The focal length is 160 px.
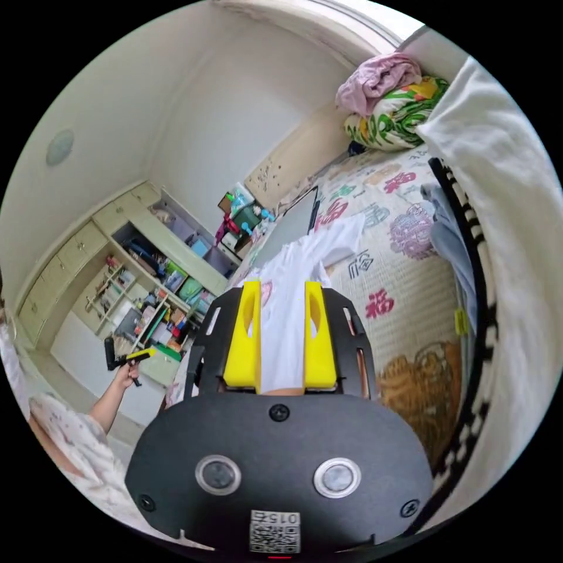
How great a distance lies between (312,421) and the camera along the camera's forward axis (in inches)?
1.68

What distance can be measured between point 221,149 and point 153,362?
4421mm

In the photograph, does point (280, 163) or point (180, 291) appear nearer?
point (280, 163)

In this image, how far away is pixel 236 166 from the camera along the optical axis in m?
2.574

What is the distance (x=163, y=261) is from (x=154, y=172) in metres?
2.348

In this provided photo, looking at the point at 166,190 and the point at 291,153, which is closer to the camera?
the point at 291,153

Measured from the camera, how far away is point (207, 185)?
2.929m

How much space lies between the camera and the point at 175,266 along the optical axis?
351.5 centimetres

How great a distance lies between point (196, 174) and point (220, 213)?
1.056 m

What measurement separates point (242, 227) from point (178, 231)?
2.141 metres

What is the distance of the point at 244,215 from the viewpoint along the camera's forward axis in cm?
294.7

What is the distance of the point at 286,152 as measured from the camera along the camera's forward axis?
220.4 centimetres

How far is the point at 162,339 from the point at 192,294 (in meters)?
1.320

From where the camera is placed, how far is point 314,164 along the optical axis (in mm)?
2240

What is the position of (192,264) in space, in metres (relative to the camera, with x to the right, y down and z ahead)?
(-2.235, -0.592, 3.753)

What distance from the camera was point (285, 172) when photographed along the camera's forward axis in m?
2.466

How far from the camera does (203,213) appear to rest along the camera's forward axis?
3.472 m

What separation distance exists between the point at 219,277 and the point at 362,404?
15.080 ft

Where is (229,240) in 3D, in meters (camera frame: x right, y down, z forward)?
(-1.120, -1.029, 3.375)

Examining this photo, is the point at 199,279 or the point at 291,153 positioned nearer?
the point at 291,153

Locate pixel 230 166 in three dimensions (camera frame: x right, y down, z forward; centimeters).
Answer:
(-99.1, -234.0, 259.4)
